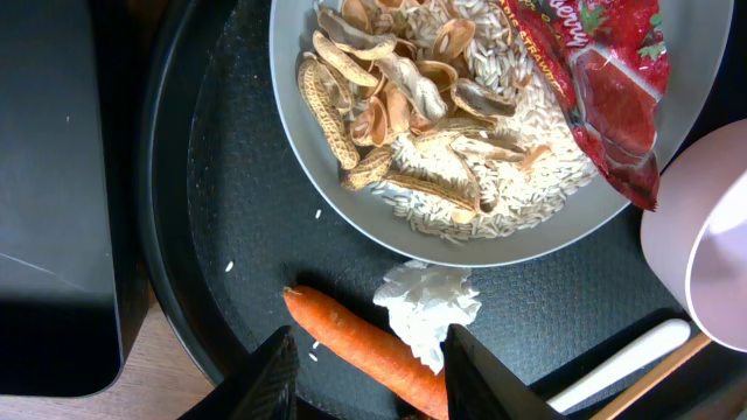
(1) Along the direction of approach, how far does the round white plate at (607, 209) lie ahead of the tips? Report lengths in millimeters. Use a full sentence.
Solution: Ignoring sideways offset, the round white plate at (607, 209) is ahead of the fingertips along the tool axis by 94 mm.
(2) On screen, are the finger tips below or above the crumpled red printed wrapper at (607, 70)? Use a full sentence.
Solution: In the photo, the finger tips are below the crumpled red printed wrapper at (607, 70).
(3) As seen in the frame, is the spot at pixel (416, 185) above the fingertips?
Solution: Yes.
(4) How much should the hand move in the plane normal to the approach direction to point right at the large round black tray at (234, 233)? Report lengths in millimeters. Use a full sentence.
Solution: The sideways and vertical offset from the gripper's axis to the large round black tray at (234, 233) is 70 mm left and 22 mm down.
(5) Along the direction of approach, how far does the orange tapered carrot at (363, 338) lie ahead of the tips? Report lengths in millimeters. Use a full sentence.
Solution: Ignoring sideways offset, the orange tapered carrot at (363, 338) is ahead of the fingertips along the tool axis by 77 mm.
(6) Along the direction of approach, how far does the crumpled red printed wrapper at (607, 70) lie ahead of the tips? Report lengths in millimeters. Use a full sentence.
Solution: Ignoring sideways offset, the crumpled red printed wrapper at (607, 70) is ahead of the fingertips along the tool axis by 94 mm.
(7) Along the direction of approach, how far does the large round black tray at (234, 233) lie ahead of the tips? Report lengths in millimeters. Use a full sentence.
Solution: Ignoring sideways offset, the large round black tray at (234, 233) is ahead of the fingertips along the tool axis by 95 mm.
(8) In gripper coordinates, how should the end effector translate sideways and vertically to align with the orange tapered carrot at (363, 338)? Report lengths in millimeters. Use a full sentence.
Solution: To line the gripper up with the orange tapered carrot at (363, 338) in its own frame, it should move 5 mm left and 74 mm down.
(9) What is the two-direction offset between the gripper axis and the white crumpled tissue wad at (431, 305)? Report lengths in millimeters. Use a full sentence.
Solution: The sideways and vertical offset from the gripper's axis to the white crumpled tissue wad at (431, 305) is 27 mm right and 46 mm down.
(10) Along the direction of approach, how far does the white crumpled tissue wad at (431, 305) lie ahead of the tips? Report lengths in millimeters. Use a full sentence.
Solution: Ignoring sideways offset, the white crumpled tissue wad at (431, 305) is ahead of the fingertips along the tool axis by 69 mm.
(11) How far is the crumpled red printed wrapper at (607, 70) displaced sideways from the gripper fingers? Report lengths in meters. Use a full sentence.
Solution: I need to move sideways to line up with the crumpled red printed wrapper at (607, 70), and the move is 0.097 m right.
